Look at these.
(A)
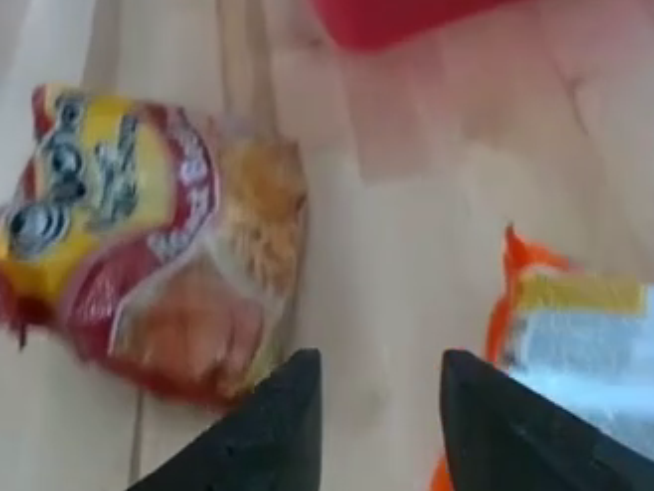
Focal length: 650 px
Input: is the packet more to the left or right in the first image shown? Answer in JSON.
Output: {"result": "left"}
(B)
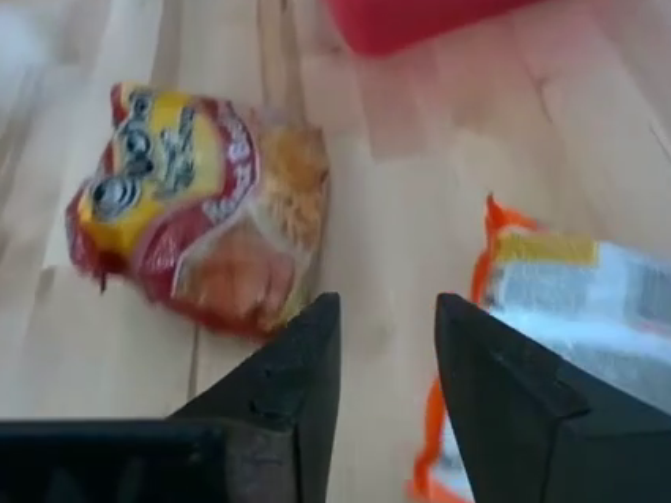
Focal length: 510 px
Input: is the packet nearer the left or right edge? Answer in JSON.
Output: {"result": "left"}
